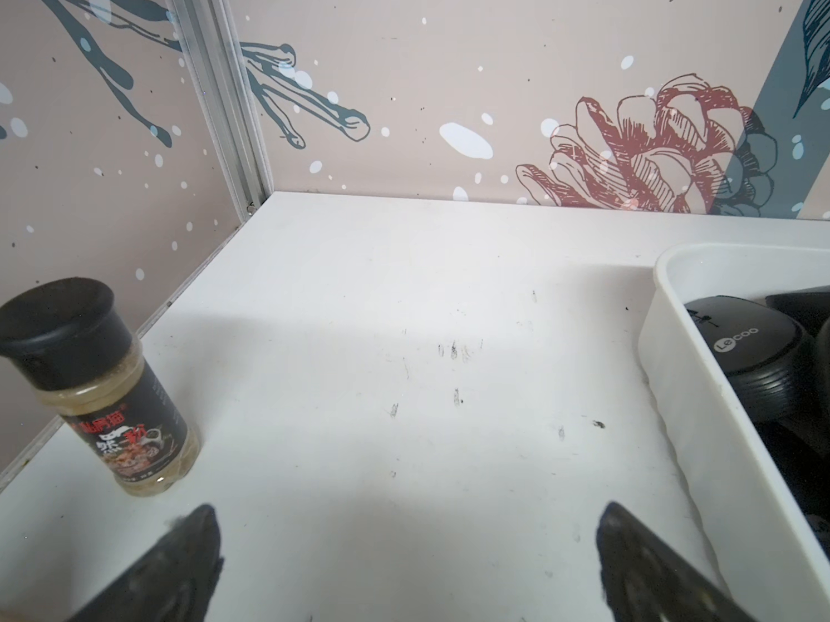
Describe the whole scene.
A white tabletop with a few dark scuff marks sits against pinkish-beige panels printed with flowers and pale spots. A seasoning jar with a black lid stands on the left, and a white bin holding black items, including headphones, is on the right. Two dark, blurry gripper fingers reach in from the bottom edge.
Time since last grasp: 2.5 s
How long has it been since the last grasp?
It has been 2.5 s since the last grasp.
The white bin at (686,421) right of the gripper? Format: JSON
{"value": true}
The white bin at (686,421): how far in front of the fingers, along the direction the hand points, in m? Format: JSON
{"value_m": 0.078}
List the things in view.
Jar, white bin, black headphones, table, patterned panels, gripper fingers
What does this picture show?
It shows a gripper's view of a white table with a black-lidded jar on one side and a white bin of black items on the other.
